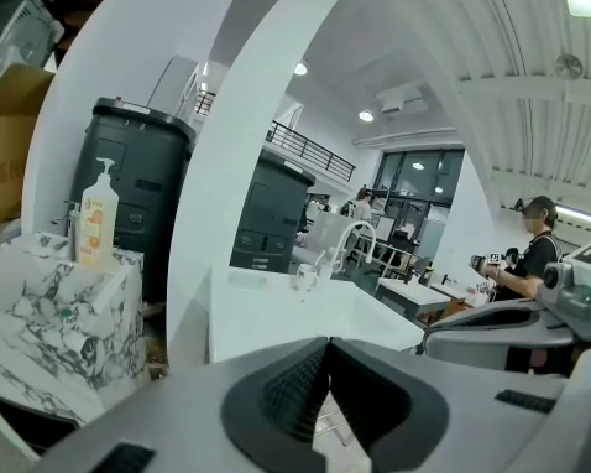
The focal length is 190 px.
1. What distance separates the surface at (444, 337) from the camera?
9.4cm
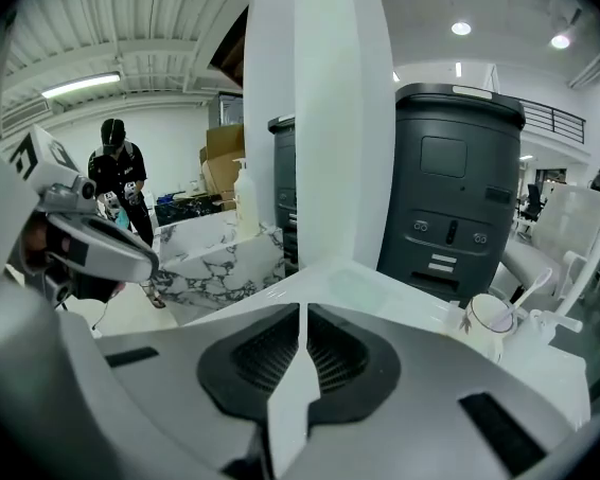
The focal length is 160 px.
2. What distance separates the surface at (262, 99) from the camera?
92.8cm
